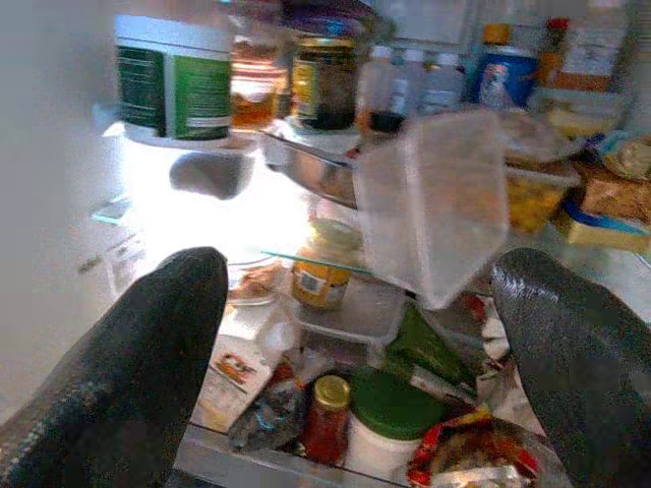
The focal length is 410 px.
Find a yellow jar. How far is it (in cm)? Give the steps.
Location: (323, 272)
Edge pixels: (309, 305), (339, 223)
Size in pixels = √((339 − 309)² + (305 − 223)²) = 87 px
True size ≈ 9.9 cm
Distance from the camera = focal length × true size ÷ size in pixels = 410 × 9.9 ÷ 87 = 46.7 cm
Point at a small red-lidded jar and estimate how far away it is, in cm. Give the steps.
Location: (328, 417)
Edge pixels: (308, 414), (347, 424)
Size in pixels = √((347 − 308)² + (424 − 414)²) = 40 px
True size ≈ 4.1 cm
Distance from the camera = focal length × true size ÷ size in pixels = 410 × 4.1 ÷ 40 = 42.0 cm
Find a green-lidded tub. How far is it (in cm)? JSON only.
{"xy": [392, 408], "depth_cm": 42.4}
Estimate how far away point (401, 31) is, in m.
0.50
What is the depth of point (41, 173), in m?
0.30
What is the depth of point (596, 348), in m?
0.06
